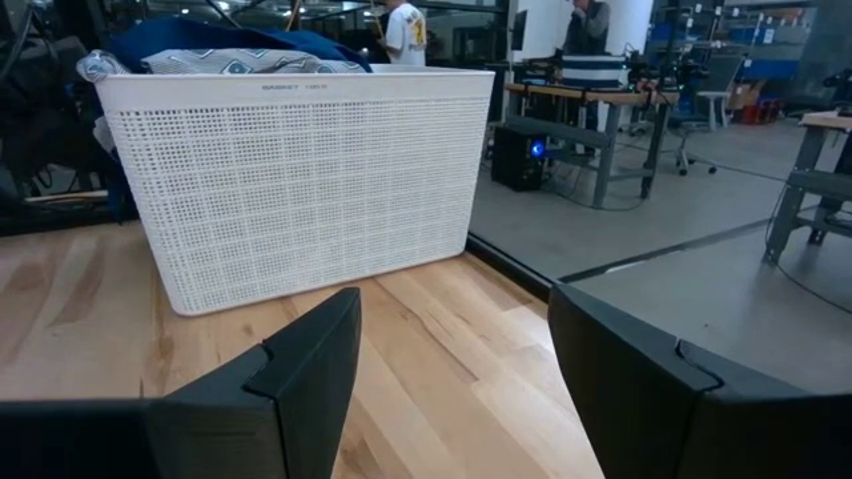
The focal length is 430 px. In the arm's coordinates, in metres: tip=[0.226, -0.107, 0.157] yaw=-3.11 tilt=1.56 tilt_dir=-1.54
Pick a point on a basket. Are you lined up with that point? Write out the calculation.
Basket: at (300, 173)
Spot straight below the gripper: below the picture
Gap right in the picture ~ -0.124 m
Gap up in the picture ~ 0.295 m
Picture right, in the arm's axes = (cos(yaw), sin(yaw)) = (cos(-3.11), sin(-3.11)) = (-1.000, -0.032)
Picture up, in the arm's axes = (-sin(yaw), cos(yaw)) = (0.032, -1.000)
Move = gap right * picture right + gap up * picture up = -0.124 * (-1.000, -0.032) + 0.295 * (0.032, -1.000) = (0.133, -0.291) m
New position = tip + move = (0.226, -0.107) + (0.133, -0.291) = (0.359, -0.398) m
Length of the move = sqrt(0.133**2 + (-0.291)**2) = 0.320 m
Lined up (within 0.02 m)? 0.320 >= 0.02, so no
